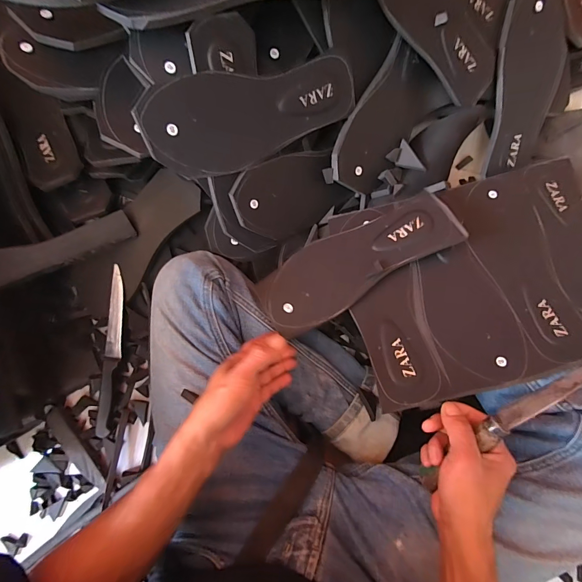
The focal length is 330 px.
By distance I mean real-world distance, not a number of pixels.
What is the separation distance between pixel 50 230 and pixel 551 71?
754mm

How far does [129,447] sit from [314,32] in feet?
2.060

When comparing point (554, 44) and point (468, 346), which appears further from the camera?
point (554, 44)

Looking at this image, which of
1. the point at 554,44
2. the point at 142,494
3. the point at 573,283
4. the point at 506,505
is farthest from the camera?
the point at 554,44

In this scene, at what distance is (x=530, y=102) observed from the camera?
470 millimetres

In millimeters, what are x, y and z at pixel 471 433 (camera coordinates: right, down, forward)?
(174, 137, 317)

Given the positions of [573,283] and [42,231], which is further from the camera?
[42,231]

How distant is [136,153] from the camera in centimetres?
37.7

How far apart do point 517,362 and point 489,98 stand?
0.385 metres

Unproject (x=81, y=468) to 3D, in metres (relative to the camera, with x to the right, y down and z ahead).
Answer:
(-0.326, 0.276, 0.513)

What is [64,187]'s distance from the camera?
0.481 m

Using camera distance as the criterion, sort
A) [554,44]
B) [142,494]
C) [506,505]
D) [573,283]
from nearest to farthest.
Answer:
[142,494] → [506,505] → [573,283] → [554,44]

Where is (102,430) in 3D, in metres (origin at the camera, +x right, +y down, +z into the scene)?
(-0.284, 0.210, 0.496)

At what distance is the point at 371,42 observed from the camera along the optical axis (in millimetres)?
417

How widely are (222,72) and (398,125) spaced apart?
250 mm

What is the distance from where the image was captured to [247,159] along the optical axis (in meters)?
0.392

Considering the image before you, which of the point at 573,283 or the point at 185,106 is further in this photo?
the point at 573,283

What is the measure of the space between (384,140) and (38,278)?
0.509m

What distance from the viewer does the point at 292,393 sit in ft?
1.446

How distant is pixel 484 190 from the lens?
1.484 feet

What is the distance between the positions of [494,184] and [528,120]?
0.397ft

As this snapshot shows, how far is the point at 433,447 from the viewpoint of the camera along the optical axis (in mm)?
346

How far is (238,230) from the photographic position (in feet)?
1.412
